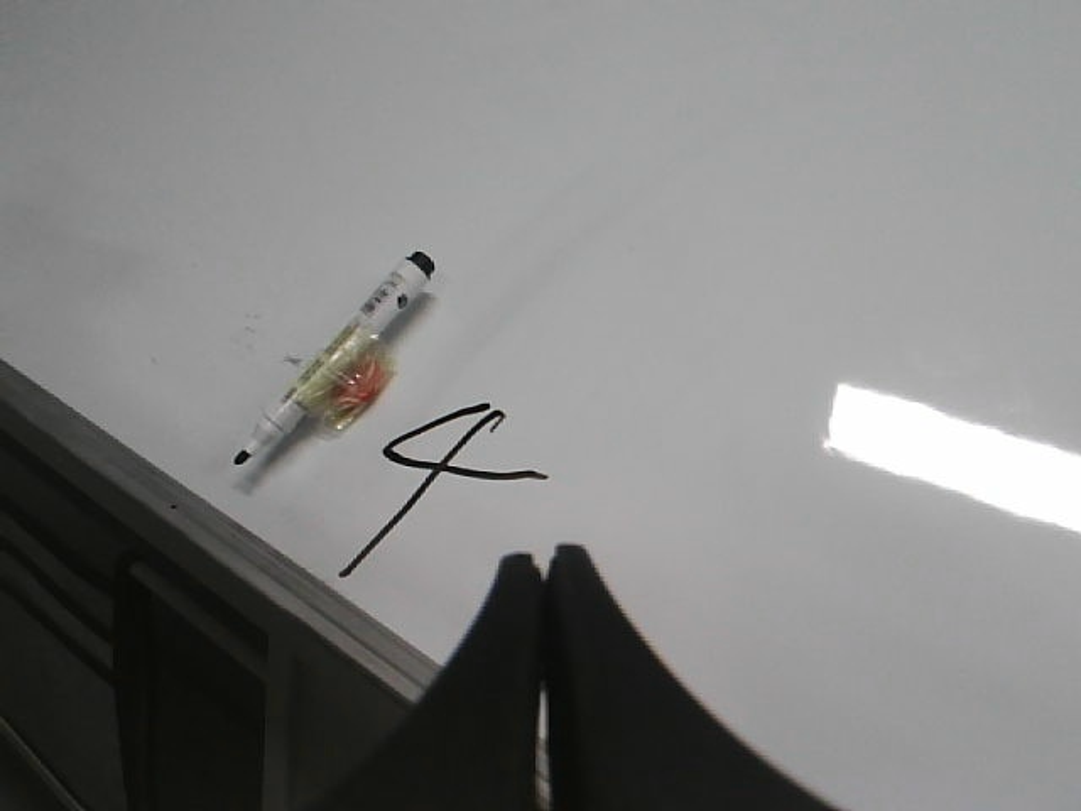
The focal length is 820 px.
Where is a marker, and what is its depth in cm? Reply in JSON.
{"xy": [340, 384], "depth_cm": 39.4}
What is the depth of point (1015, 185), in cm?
36.2
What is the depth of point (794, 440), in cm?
33.8
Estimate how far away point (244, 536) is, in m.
0.382
